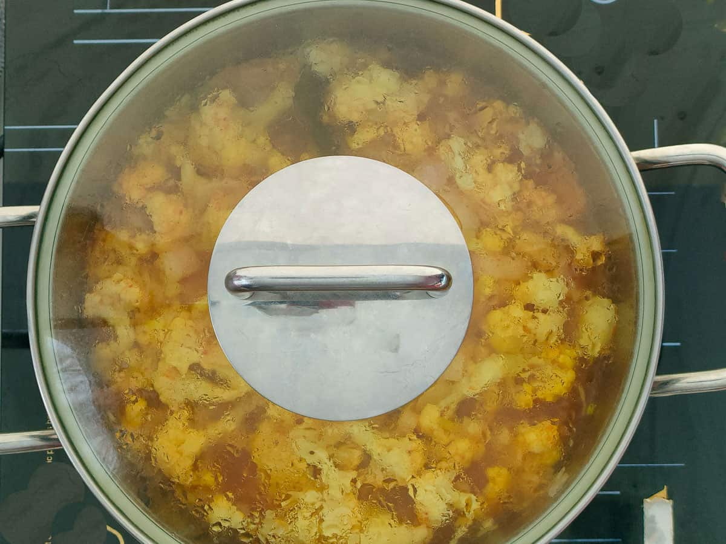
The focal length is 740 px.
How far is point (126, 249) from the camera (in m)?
0.302
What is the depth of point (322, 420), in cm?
29.6
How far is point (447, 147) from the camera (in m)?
0.302
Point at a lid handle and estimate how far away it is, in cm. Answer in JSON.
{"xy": [337, 278], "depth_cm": 27.5}
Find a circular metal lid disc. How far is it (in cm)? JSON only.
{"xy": [328, 322], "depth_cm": 29.0}
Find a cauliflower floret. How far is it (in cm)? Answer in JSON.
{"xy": [237, 132], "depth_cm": 30.3}
